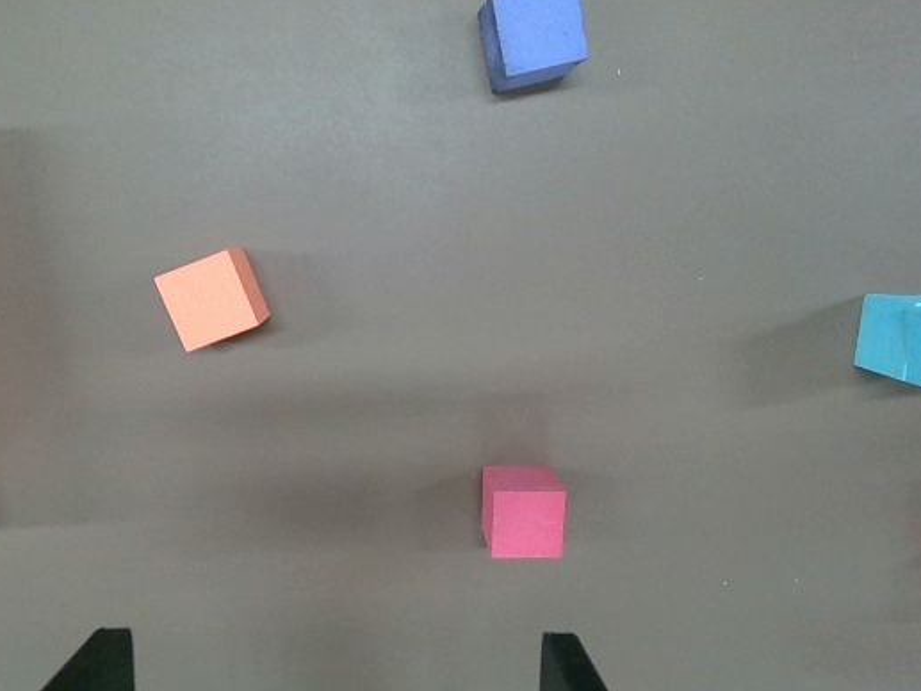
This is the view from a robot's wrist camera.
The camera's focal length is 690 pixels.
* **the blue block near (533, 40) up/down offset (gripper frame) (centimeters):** up: 27.4
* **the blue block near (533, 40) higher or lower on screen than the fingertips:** higher
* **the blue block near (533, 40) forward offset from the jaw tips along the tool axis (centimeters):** 33.5
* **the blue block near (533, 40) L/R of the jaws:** right
